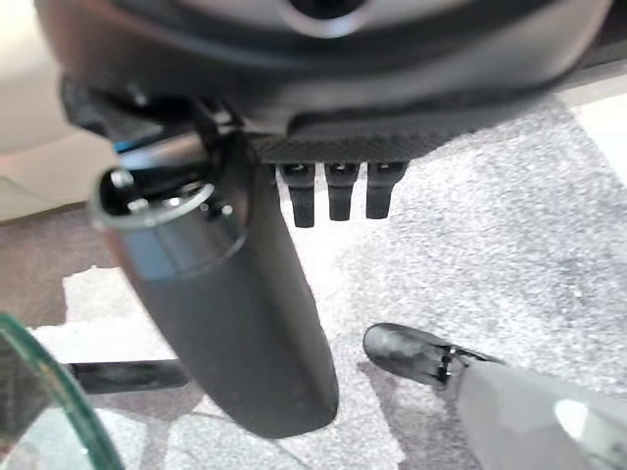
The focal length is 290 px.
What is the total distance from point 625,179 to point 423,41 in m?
0.602

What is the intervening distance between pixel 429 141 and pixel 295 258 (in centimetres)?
4.4

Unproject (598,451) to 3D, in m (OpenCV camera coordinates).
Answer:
(0.133, 0.097, 0.134)

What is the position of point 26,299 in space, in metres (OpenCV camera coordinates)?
(-0.642, 0.124, 0.664)

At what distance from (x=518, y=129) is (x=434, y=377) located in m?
0.432

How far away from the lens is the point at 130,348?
559 mm

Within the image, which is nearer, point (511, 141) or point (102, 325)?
point (511, 141)

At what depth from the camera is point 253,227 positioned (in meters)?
0.061

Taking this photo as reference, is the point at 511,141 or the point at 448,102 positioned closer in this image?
the point at 448,102

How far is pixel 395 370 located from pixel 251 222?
42.4 cm

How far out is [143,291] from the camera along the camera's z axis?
0.060 metres

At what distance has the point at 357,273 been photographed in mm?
494

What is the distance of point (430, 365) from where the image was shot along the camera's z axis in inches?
15.43

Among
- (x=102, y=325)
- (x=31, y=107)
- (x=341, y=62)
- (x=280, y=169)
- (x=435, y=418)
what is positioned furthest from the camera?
(x=102, y=325)

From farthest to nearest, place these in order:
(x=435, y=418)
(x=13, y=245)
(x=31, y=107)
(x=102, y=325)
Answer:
(x=13, y=245), (x=102, y=325), (x=435, y=418), (x=31, y=107)

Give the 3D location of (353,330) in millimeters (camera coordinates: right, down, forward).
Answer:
(65, 137, 470)

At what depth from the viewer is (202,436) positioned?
48.2 centimetres

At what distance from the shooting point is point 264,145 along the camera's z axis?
69mm

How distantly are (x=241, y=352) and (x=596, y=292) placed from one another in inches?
20.84

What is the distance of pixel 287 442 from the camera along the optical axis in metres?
0.448

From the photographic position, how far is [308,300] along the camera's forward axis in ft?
0.276

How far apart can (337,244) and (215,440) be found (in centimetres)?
37.4

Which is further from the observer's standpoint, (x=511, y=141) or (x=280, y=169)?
(x=511, y=141)
